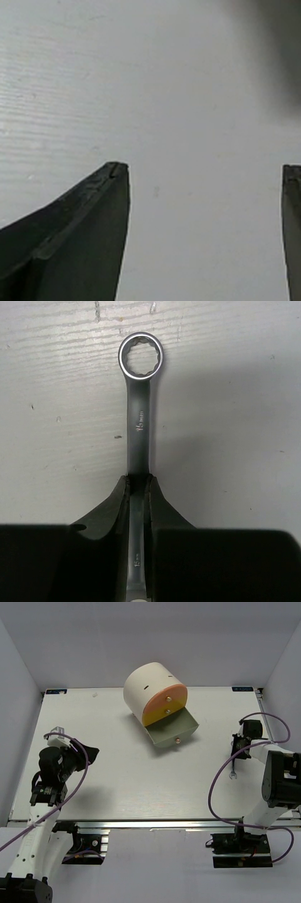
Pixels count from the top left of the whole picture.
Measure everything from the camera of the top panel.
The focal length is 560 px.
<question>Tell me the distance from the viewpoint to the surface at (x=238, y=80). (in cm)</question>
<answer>Depth: 41.3 cm.</answer>
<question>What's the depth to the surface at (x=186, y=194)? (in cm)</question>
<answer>37.8 cm or so.</answer>
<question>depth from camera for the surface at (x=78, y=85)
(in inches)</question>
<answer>The depth is 13.6 in.</answer>
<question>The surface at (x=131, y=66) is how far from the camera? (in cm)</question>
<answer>Depth: 36.7 cm.</answer>
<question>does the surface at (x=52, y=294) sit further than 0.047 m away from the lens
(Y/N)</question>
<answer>Y.</answer>
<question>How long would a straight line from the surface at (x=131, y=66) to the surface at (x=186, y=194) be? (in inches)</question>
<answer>~3.6 in</answer>
